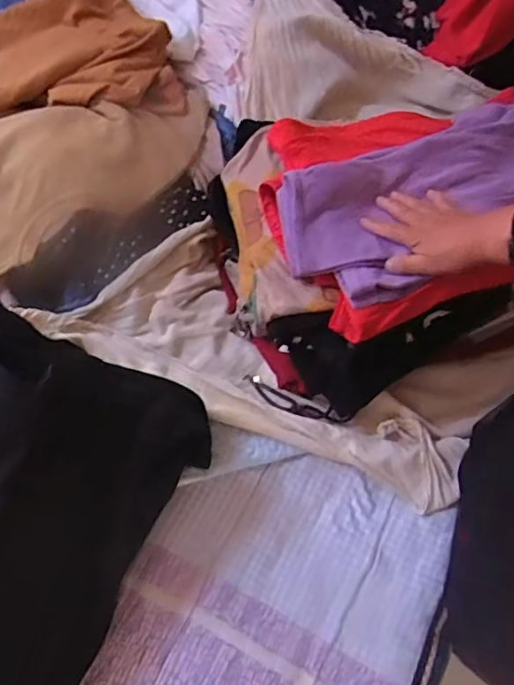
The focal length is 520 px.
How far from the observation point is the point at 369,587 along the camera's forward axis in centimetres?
72.3

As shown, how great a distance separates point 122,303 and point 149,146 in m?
0.274

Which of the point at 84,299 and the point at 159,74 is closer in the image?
the point at 84,299

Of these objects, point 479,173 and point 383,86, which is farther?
point 383,86

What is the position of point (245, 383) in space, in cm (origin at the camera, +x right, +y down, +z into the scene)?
(-1.8, 6.4, 80.3)

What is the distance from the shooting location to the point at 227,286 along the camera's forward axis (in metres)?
0.841

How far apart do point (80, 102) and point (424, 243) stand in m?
0.637

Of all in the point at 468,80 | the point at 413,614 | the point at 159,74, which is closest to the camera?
the point at 413,614

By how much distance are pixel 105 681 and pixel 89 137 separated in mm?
791

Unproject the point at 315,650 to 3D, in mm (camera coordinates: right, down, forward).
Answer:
(76, 411, 687)

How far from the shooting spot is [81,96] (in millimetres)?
889

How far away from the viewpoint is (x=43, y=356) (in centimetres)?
59.9

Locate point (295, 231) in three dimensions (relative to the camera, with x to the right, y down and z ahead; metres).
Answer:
(0.046, -0.135, 0.639)

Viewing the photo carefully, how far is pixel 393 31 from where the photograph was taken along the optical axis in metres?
1.068

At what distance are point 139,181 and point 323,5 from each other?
549mm

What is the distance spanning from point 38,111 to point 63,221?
229 mm

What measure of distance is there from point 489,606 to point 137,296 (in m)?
0.712

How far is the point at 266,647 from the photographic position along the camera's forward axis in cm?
68.1

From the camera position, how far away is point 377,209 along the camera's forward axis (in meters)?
0.706

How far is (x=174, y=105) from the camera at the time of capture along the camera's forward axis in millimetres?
914

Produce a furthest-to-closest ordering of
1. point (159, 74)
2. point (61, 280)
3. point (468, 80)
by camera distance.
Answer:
point (468, 80)
point (159, 74)
point (61, 280)

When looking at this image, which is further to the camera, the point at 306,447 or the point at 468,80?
the point at 468,80

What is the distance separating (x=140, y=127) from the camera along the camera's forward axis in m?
0.877
